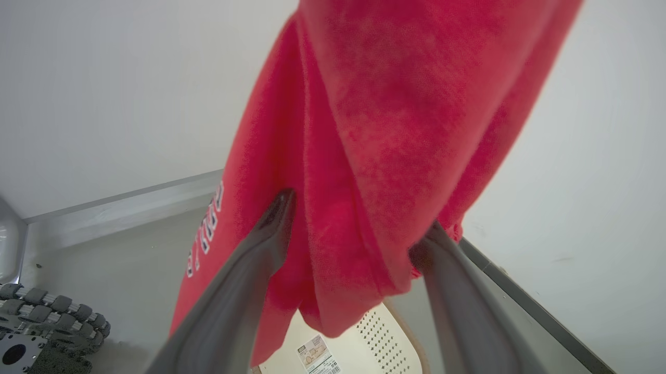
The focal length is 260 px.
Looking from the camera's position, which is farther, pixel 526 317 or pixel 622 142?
pixel 526 317

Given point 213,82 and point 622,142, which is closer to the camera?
point 622,142

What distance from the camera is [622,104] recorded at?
0.452 m

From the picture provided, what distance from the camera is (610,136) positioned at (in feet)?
1.565

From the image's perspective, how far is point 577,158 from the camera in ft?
1.732

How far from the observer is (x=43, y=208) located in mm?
518

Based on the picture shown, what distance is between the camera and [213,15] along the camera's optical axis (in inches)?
21.67

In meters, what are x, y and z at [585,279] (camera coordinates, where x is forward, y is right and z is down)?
(0.556, 0.562, 0.162)

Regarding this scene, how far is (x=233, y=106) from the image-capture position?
2.258 feet

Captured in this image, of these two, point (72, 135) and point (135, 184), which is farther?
point (135, 184)

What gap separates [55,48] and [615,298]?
115.1 cm

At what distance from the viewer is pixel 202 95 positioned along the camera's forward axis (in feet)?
2.083

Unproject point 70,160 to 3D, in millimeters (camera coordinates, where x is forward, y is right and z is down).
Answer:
(513, -539, -96)

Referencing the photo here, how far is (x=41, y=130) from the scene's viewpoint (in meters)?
0.475

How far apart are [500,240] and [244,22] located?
85.0cm

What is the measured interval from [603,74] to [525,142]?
0.590 ft

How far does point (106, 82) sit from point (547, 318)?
45.62 inches
